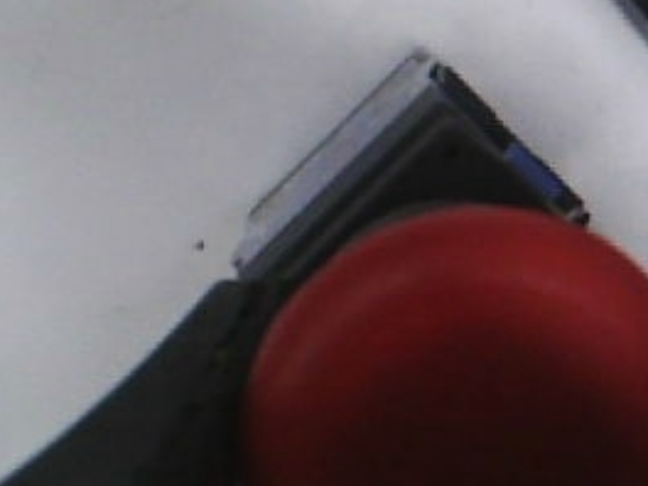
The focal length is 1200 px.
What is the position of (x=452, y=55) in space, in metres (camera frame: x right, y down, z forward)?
(0.017, -0.026, 0.163)

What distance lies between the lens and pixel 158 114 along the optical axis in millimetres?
164

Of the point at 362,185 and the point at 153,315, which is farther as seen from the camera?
the point at 153,315

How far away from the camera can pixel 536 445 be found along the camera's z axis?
0.321 ft

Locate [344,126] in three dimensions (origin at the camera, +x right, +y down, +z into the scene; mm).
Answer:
(3, -15, 161)

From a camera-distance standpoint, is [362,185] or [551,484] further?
[362,185]

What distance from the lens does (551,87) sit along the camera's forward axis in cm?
16.5

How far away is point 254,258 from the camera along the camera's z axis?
0.142 meters

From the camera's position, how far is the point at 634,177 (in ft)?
0.555

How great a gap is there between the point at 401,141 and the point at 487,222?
0.037m

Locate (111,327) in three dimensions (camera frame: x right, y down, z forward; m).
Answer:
(-0.029, 0.011, 0.172)

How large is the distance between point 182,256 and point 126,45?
0.030 m

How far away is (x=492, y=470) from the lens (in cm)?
9.8

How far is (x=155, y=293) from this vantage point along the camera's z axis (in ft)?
0.562

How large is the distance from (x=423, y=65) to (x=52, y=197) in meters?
0.053

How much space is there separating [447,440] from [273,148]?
7.6cm

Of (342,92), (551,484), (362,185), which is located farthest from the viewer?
(342,92)

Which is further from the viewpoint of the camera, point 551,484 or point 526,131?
point 526,131

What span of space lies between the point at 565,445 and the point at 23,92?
9.4 cm

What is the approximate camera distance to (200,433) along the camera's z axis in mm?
94

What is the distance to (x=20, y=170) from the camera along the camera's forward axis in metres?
0.166

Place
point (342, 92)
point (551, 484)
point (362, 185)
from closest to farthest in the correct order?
1. point (551, 484)
2. point (362, 185)
3. point (342, 92)
